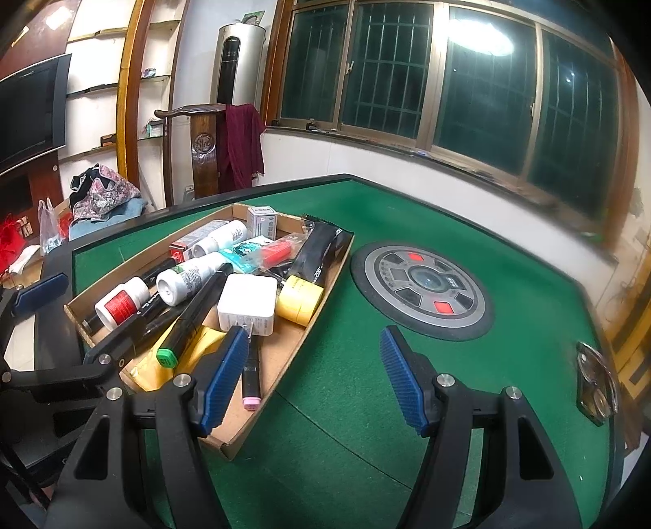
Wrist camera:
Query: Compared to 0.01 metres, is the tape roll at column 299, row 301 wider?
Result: Yes
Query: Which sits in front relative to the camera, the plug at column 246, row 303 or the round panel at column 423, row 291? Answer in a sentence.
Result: Between the round panel at column 423, row 291 and the plug at column 246, row 303, the nearer to the camera turns out to be the plug.
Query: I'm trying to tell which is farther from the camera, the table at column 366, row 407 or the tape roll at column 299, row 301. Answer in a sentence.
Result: Between the table at column 366, row 407 and the tape roll at column 299, row 301, the more distant from the lens is the tape roll.
